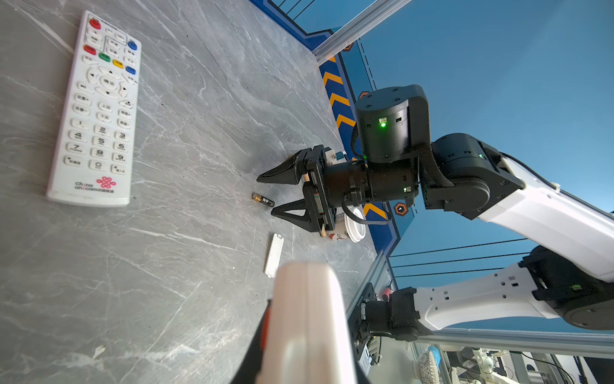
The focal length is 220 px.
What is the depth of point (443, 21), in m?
0.64
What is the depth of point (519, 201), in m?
0.21
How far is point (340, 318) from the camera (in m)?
0.07
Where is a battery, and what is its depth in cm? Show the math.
Location: (263, 200)
Edge pixels: (251, 195), (274, 205)
Size in the image = √((274 - 251)² + (205 - 195)²) = 25 px
Real size ≈ 4.3 cm
Distance = focal length × real size / size in the image = 220 × 4.3 / 25 = 37.8 cm
